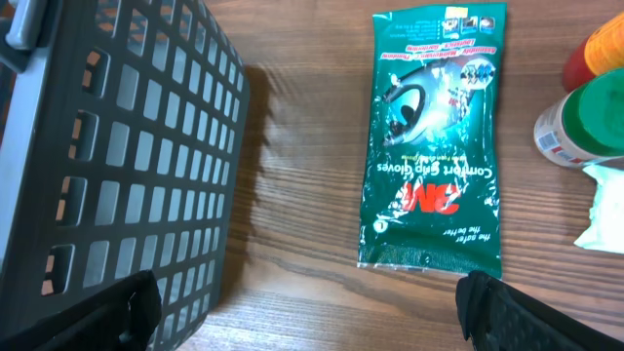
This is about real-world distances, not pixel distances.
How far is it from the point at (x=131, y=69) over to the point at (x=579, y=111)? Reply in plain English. The point at (x=131, y=69) and the point at (x=579, y=111) sit about 12.9 inches from each other.
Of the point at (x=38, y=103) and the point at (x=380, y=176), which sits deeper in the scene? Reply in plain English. Of the point at (x=38, y=103) and the point at (x=380, y=176), the more remote from the camera is the point at (x=380, y=176).
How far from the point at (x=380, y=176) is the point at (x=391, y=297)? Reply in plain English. A string stretched from the point at (x=391, y=297) to the point at (x=380, y=176) would measure 5.2 inches.
